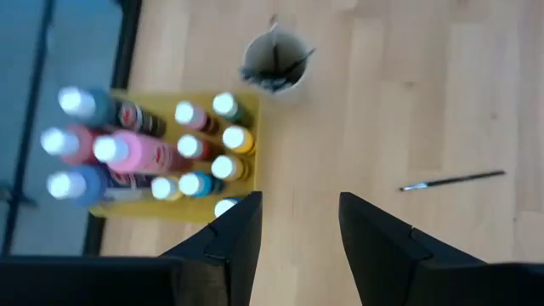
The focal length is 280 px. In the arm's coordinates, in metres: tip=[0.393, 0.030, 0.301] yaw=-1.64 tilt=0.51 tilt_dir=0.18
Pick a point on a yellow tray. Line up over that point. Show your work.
Yellow tray: at (184, 208)
Where the gripper would land: (311, 198)
Error right in the image ≈ -0.204 m
Error up in the image ≈ -0.015 m
Image right, in the arm's axes = (cos(yaw), sin(yaw)) = (cos(-1.64), sin(-1.64)) = (-0.069, -0.998)
Image up, in the arm's axes = (-sin(yaw), cos(yaw)) = (0.998, -0.069)
Move = error right × image right + error up × image up = -0.204 × (-0.069, -0.998) + (-0.015) × (0.998, -0.069) = (-0.001, 0.205) m
Goal = tip + move = (0.393, 0.030) + (-0.001, 0.205) = (0.392, 0.235) m
Distance to move = √((-0.001)² + 0.205²) = 0.205 m
Lined up before moving (within 0.02 m)? 0.205 ≥ 0.02, so no
